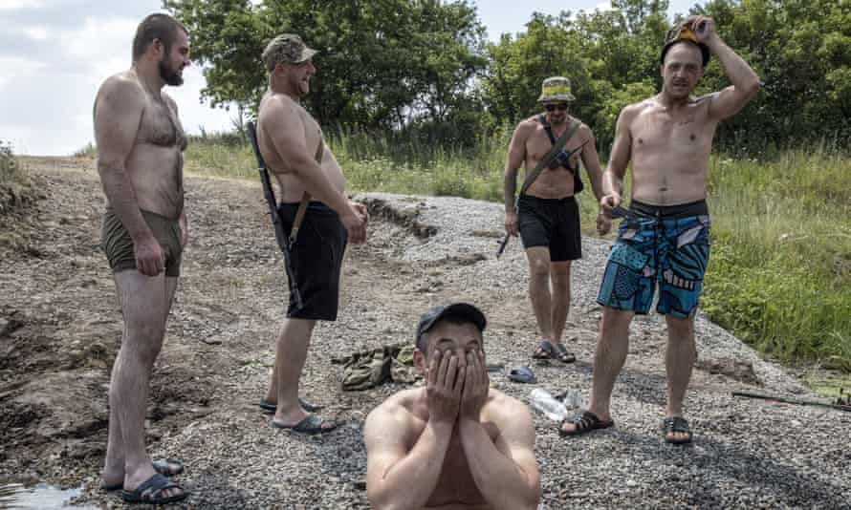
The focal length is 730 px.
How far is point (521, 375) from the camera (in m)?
5.21
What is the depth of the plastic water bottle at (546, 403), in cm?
463.7
